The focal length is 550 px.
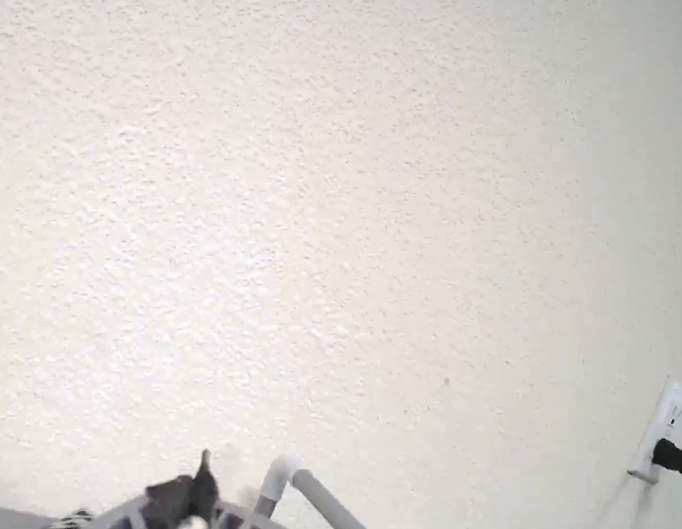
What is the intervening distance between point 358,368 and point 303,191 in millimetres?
141

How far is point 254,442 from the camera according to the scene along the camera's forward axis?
39.5 cm

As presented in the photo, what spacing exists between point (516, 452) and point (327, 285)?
0.858ft

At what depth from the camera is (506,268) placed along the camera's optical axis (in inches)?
19.57

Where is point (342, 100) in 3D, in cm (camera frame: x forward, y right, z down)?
(41.0, 0.3, -11.6)

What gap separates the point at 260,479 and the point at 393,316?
163 mm

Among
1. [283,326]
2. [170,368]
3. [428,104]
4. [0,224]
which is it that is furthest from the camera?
[428,104]

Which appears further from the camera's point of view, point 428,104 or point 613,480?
point 613,480

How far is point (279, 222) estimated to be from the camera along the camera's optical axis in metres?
0.392

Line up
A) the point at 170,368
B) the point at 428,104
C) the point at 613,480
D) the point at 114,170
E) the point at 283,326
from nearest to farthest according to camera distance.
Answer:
1. the point at 114,170
2. the point at 170,368
3. the point at 283,326
4. the point at 428,104
5. the point at 613,480

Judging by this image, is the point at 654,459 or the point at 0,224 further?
the point at 654,459

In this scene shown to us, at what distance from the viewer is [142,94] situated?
0.340m

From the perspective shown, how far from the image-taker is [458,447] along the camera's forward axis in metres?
0.492

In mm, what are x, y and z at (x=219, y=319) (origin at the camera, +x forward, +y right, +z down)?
(375, -80, 35)

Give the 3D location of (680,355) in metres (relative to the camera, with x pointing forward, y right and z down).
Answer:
(0.639, 0.379, 0.094)

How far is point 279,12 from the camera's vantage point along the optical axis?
0.383m

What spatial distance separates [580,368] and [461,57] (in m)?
0.305

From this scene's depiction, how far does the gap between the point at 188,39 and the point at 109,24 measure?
51 millimetres

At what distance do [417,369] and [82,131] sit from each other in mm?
310

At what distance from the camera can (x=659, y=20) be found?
57.9 cm

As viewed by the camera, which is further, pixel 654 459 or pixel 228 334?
pixel 654 459

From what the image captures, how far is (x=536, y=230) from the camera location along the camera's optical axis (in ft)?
1.676

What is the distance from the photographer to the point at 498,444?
0.515 m
